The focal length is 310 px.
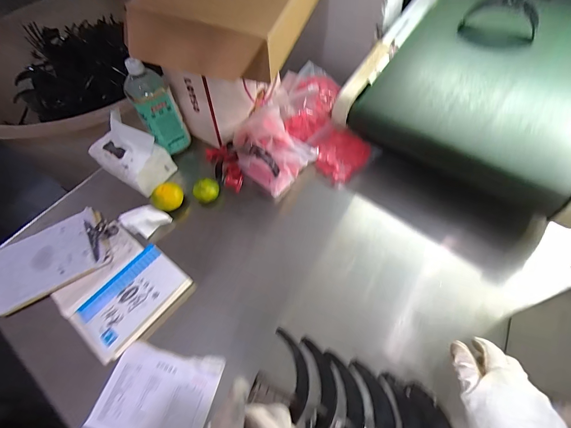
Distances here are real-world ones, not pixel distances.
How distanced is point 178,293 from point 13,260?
368mm

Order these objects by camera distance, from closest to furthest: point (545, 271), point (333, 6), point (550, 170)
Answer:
point (550, 170)
point (545, 271)
point (333, 6)

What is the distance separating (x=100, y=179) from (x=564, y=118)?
1.002 meters

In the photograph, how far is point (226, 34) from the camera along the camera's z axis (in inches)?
21.96

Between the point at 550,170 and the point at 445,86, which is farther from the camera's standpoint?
the point at 445,86

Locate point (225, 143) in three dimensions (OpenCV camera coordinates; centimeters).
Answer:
(-14.2, -16.7, 73.2)

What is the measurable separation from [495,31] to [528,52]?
0.078 metres

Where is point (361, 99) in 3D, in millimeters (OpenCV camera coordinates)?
(161, -242, 649)

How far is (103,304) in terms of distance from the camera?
551mm

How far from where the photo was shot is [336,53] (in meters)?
0.961

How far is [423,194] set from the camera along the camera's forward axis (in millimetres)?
641

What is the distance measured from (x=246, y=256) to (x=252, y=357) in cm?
19.6

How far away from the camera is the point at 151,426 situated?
47.1cm

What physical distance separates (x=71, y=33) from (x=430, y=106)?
4.592 feet

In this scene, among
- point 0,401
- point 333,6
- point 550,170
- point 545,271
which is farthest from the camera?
point 0,401

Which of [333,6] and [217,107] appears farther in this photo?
[333,6]

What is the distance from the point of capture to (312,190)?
68.1 cm

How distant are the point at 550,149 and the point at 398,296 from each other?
36.5 cm

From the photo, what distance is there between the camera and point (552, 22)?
618 mm

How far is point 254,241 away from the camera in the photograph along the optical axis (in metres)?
0.635

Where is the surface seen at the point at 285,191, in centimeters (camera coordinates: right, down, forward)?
(0.0, -5.0, 67.7)

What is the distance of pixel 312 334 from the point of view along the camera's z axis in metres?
0.516
